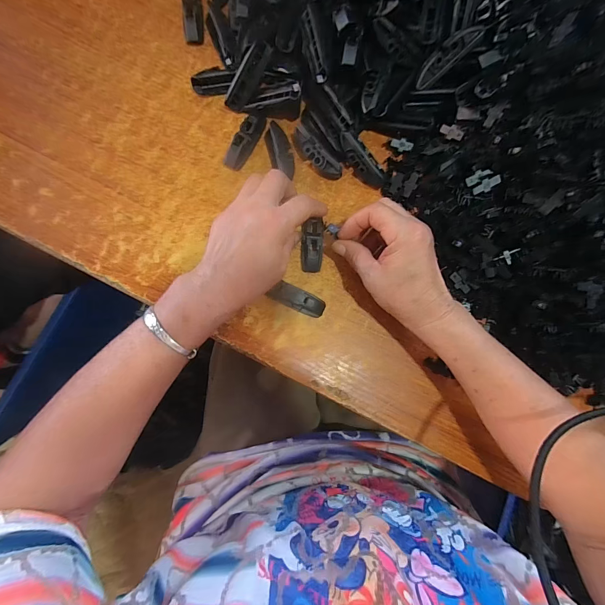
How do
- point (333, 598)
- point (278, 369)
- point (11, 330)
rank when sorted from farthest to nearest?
point (11, 330), point (278, 369), point (333, 598)

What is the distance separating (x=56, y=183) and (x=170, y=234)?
13.3 cm

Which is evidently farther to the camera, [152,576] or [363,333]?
[363,333]

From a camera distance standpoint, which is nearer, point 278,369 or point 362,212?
point 362,212

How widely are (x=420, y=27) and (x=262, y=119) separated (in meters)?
0.185

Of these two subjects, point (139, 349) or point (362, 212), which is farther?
point (362, 212)

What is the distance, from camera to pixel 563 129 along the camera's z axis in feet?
0.893

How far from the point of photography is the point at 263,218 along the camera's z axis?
0.277 metres

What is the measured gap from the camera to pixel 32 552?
193 mm

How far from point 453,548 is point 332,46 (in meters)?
0.467

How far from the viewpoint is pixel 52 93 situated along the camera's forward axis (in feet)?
1.170

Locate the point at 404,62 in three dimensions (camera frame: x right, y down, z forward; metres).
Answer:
(0.111, -0.262, 0.346)

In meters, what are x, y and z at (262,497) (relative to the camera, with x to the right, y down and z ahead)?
(-0.042, 0.204, 0.330)

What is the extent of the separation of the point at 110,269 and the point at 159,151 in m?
0.143

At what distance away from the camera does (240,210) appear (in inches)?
11.24

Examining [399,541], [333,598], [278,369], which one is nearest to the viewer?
[333,598]

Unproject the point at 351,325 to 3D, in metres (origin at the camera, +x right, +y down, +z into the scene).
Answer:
(0.054, 0.025, 0.345)

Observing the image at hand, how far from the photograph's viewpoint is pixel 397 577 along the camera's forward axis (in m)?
0.205

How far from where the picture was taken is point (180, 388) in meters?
0.900

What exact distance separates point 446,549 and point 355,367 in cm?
16.4

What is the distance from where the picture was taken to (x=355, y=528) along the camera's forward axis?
24.2cm

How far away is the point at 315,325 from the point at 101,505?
0.729 m

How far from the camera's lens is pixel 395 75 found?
354 millimetres
